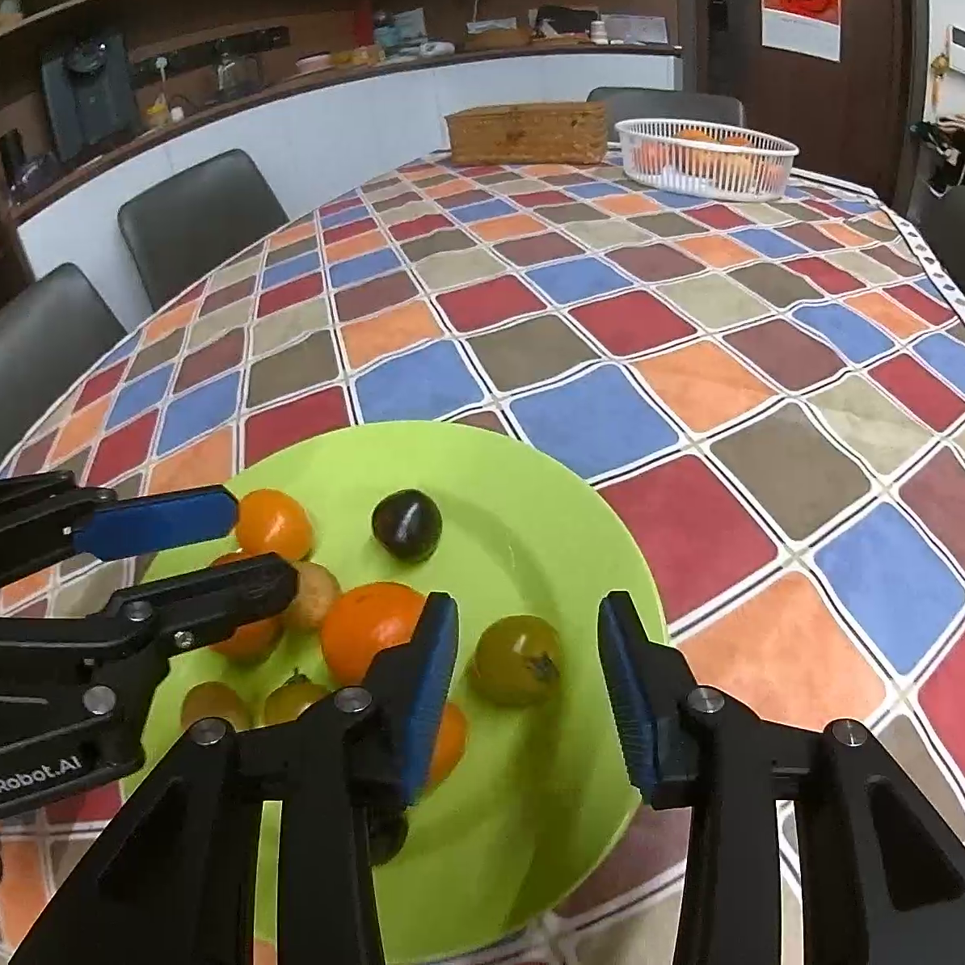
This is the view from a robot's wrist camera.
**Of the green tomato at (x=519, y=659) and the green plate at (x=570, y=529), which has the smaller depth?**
the green tomato

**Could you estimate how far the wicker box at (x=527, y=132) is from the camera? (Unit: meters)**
0.653 meters

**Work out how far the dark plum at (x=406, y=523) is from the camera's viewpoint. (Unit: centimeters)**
18.2 centimeters

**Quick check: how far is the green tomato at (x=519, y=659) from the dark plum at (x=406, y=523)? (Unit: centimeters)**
6.8 centimeters

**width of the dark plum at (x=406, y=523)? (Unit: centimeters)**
2.8 centimeters

